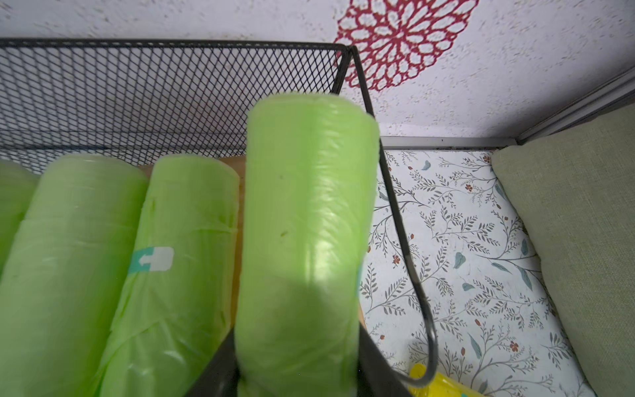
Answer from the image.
| breadth of the teal sticker at (x=153, y=258) | 10 millimeters |
